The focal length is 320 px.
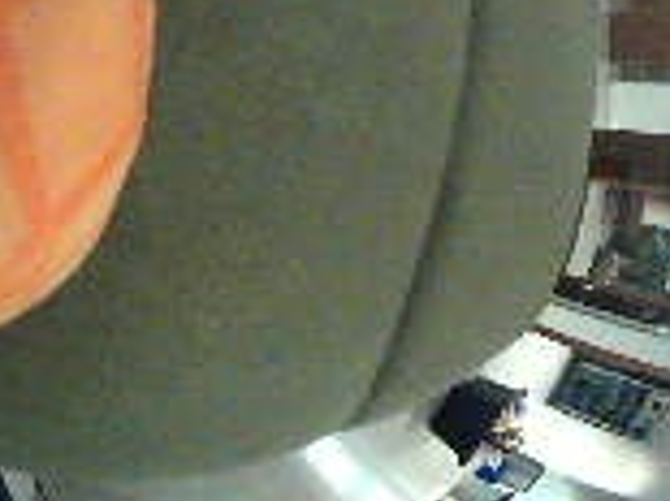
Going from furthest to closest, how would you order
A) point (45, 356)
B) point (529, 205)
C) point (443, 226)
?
point (529, 205)
point (443, 226)
point (45, 356)

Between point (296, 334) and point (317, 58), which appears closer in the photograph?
point (317, 58)

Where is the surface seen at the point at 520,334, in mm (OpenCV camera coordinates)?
(328, 173, 581)

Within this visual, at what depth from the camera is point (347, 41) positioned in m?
0.140

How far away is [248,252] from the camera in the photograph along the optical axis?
6.07 inches

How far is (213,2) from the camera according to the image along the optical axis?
9.5 centimetres

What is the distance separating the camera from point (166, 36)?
90 millimetres

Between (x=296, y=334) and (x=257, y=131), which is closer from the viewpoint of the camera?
(x=257, y=131)

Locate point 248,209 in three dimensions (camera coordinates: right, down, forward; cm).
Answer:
(-3.8, -1.7, 14.5)

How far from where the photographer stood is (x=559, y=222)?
521mm

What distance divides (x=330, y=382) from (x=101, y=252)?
7.03 inches

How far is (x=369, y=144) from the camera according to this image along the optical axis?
17.4 cm

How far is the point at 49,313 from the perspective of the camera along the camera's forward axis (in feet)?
0.352

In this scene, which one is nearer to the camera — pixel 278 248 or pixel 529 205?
pixel 278 248

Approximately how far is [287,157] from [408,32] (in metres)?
0.109

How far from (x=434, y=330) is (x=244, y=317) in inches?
7.75

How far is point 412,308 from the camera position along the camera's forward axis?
0.269 metres

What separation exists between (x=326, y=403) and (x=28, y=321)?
0.661ft

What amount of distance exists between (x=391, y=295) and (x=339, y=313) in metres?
0.047

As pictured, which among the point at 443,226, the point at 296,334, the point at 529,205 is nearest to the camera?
the point at 296,334

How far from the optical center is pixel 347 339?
0.755ft

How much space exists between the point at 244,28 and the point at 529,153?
0.342 metres

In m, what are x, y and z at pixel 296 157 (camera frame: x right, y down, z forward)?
(-0.018, -0.042, 0.149)
